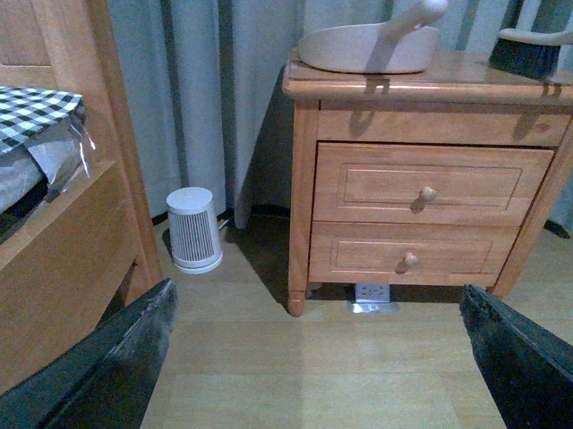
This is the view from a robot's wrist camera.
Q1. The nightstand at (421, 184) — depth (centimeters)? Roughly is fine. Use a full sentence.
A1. The range from the camera to the nightstand at (421, 184) is 61 cm.

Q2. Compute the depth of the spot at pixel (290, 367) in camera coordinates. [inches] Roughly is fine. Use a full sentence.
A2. In camera coordinates, the spot at pixel (290, 367) has a depth of 27 in.

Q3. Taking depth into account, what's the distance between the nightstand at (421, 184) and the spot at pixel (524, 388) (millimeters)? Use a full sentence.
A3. The distance from the nightstand at (421, 184) to the spot at pixel (524, 388) is 567 mm.

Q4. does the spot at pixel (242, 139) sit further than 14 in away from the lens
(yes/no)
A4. Yes

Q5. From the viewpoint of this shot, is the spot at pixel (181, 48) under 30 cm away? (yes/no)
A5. No

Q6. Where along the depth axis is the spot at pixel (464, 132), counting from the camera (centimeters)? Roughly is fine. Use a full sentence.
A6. The distance from the camera to the spot at pixel (464, 132) is 56 cm.

